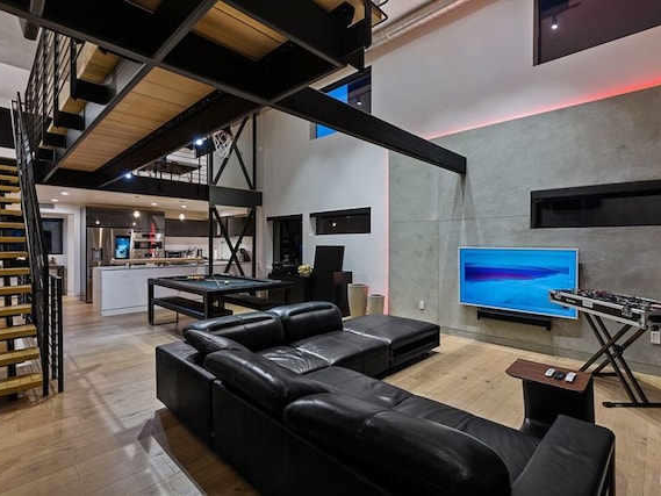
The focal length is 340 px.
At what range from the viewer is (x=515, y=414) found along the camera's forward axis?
281 centimetres

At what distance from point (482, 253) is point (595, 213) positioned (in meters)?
1.40

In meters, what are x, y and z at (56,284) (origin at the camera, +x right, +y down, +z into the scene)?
(-2.53, 0.33, 3.32)

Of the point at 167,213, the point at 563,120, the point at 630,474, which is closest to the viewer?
the point at 630,474

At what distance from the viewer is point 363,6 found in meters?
2.01

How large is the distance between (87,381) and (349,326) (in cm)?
273

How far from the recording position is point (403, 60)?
19.8 ft

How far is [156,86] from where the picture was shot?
9.37 ft

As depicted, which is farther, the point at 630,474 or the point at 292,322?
the point at 292,322

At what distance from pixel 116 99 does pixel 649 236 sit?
5291 millimetres

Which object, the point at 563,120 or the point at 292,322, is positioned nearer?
the point at 292,322

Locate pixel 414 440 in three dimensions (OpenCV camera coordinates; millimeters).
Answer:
(275, 629, 1111)

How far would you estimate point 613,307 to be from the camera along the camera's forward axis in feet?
9.23

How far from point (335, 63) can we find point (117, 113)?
248 cm

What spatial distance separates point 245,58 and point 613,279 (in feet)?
14.6

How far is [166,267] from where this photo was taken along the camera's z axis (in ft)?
24.7

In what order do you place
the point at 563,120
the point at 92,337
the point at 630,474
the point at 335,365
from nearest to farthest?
the point at 630,474 → the point at 335,365 → the point at 563,120 → the point at 92,337

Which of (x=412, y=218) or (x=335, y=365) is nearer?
(x=335, y=365)

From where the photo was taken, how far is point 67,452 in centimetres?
238

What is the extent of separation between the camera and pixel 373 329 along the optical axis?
3.85 m

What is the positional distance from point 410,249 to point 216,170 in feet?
20.7

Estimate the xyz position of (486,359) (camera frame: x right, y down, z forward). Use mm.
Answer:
(1922, 1373, 4152)

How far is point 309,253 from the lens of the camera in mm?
8039
